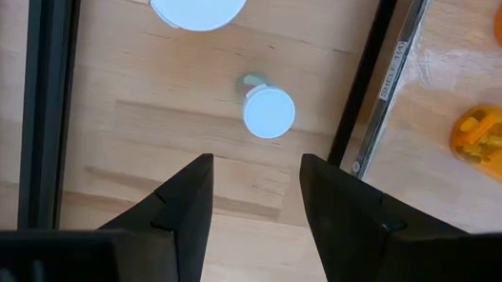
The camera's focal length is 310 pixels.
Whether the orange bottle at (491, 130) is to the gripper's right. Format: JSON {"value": true}
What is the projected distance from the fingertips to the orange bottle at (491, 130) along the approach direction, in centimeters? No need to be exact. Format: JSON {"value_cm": 7}
